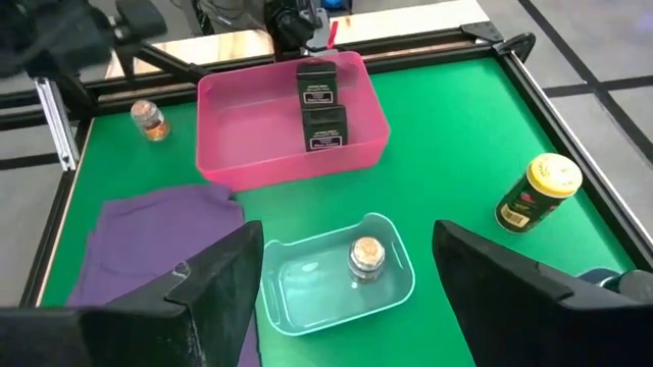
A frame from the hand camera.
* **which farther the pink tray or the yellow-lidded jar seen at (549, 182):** the pink tray
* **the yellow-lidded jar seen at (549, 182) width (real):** 50 millimeters
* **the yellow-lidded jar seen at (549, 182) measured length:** 111 millimeters
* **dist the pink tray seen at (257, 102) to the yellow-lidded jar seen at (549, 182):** 433 millimeters
